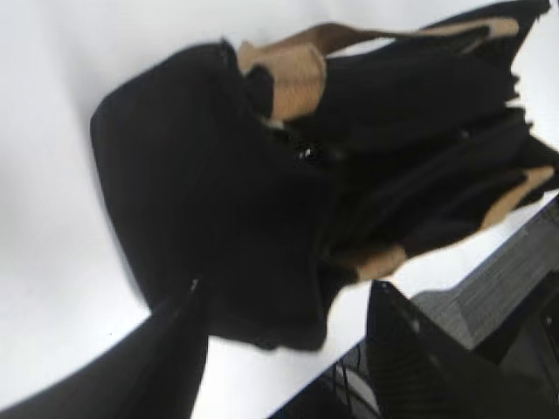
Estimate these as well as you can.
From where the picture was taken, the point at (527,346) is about 46.8cm away.
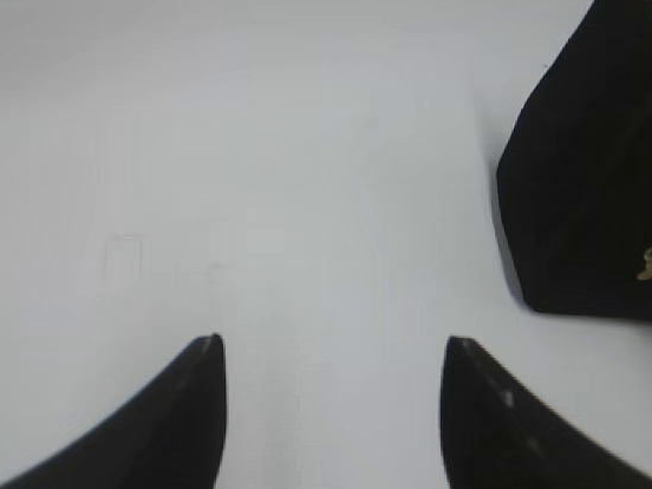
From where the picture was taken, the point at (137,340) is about 41.5cm away.
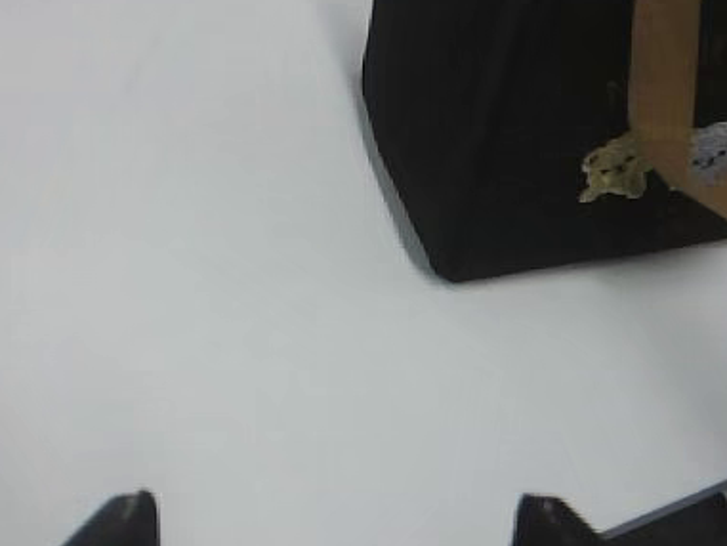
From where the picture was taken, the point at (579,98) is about 37.7cm away.
